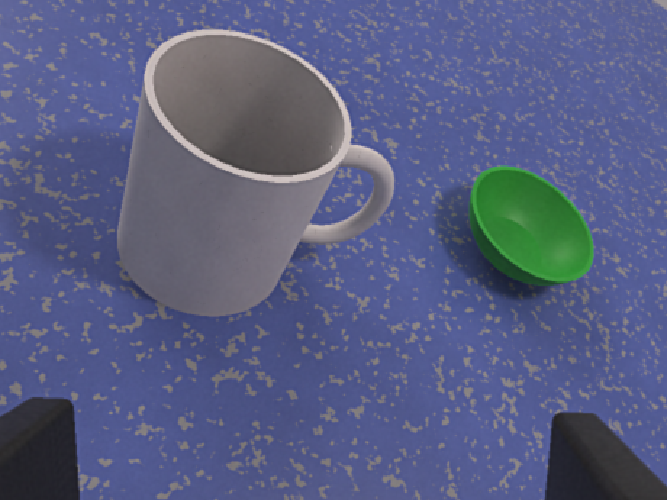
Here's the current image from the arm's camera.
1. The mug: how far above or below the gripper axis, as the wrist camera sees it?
up by 3.5 cm
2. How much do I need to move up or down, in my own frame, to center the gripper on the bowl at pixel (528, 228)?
up by 0.8 cm
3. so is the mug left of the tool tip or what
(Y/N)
Y
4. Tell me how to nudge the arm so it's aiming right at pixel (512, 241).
right by 10.1 cm, up by 0.1 cm
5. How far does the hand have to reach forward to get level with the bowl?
32.5 cm
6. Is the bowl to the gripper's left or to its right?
right
